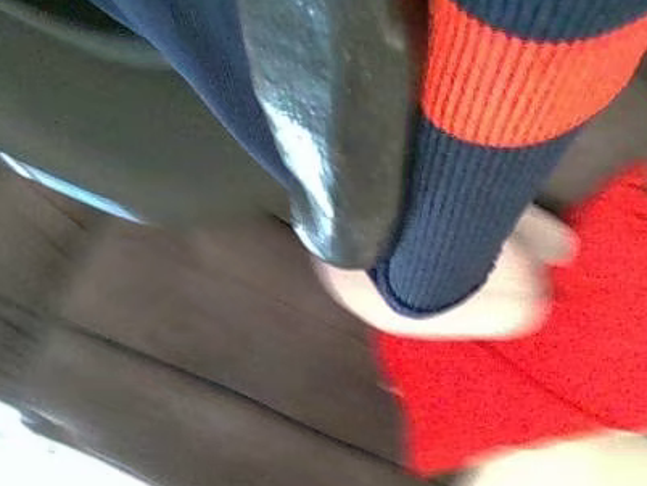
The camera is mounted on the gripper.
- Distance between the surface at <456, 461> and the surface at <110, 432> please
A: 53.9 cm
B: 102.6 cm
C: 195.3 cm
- A: 53.9 cm
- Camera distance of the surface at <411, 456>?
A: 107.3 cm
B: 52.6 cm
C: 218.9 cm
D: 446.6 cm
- A: 107.3 cm
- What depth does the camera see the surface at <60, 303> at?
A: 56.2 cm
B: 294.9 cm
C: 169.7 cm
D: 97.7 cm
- D: 97.7 cm
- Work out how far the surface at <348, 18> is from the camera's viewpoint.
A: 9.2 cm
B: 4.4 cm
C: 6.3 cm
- C: 6.3 cm
